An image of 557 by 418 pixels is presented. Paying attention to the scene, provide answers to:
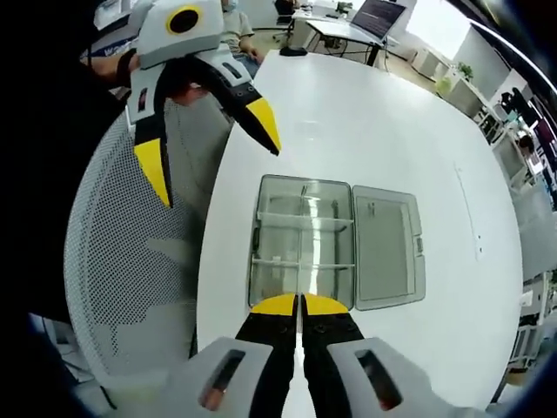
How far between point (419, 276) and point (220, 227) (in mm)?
298

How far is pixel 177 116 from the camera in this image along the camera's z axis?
20.8cm

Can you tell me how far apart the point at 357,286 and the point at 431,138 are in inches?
18.96

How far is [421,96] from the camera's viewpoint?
507 mm

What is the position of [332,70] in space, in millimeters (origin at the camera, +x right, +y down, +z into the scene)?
(131, -463, 458)

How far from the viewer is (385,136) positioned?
0.356 meters

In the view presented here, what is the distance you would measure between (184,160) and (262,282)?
0.709 ft

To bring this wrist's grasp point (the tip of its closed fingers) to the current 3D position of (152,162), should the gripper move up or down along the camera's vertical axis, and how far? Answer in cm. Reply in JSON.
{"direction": "up", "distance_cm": 8.8}

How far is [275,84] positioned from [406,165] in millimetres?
373

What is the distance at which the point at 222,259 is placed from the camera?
23.4 cm

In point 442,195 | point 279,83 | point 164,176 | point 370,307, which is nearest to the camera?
point 164,176

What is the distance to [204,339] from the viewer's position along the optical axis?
0.188m

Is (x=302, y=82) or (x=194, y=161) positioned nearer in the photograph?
(x=194, y=161)

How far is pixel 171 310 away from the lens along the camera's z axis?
7.81 inches

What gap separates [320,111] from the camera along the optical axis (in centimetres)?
35.9

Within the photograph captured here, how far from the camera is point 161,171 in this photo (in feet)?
0.306

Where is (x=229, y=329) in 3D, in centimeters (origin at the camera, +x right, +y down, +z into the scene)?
(-8.4, 15.4, 19.9)

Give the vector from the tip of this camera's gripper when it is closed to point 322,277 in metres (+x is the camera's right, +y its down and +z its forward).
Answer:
(0.029, 0.031, 0.110)

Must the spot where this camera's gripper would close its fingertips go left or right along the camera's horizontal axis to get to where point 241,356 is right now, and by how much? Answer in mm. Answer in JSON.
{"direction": "left", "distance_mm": 30}

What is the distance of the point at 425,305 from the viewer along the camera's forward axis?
229 mm

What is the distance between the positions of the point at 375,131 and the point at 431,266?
0.999 ft

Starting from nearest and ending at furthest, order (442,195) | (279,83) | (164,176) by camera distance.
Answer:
(164,176) → (442,195) → (279,83)

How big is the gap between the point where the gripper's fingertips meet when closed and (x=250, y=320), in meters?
0.063

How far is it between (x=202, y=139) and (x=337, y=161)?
0.784 ft

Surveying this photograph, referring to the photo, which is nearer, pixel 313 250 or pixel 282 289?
pixel 282 289

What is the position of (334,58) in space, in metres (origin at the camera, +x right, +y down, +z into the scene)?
(0.162, -0.596, 0.512)

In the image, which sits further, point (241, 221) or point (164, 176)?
point (241, 221)
